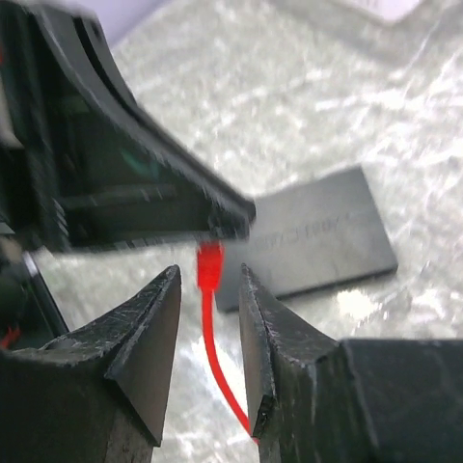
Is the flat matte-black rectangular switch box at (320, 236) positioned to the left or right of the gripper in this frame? Easy: right.
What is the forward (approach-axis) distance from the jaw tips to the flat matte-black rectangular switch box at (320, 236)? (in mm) About 130mm.
